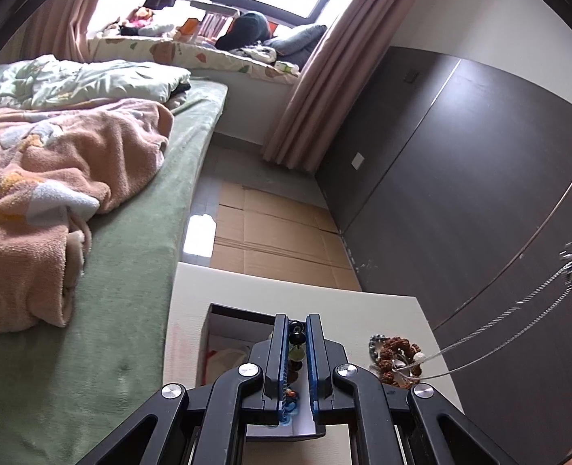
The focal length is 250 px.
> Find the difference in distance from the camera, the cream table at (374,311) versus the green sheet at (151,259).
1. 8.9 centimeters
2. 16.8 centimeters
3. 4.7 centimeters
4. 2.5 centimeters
1
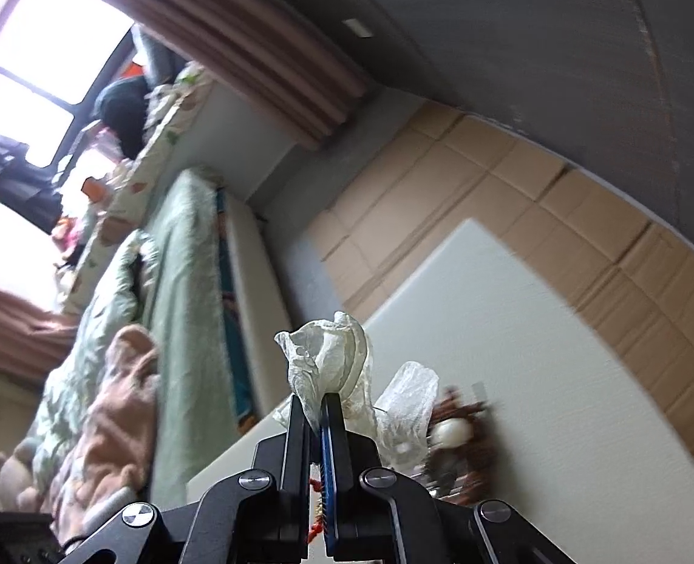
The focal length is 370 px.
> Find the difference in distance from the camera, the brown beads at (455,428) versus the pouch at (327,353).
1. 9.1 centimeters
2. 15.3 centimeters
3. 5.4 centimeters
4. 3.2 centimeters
3
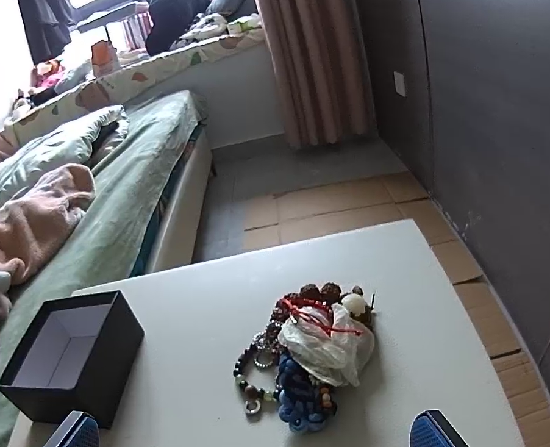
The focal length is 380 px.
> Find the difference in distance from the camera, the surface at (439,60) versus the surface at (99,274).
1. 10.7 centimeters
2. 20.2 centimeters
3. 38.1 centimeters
3
